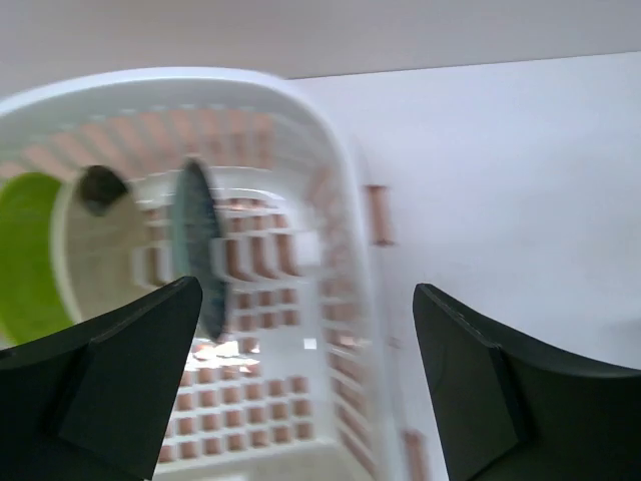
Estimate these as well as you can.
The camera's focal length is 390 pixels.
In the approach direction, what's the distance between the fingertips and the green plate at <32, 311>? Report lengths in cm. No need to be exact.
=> 5 cm
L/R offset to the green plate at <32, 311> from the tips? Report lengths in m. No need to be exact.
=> 0.20 m to the left
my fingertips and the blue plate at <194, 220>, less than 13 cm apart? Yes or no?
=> no
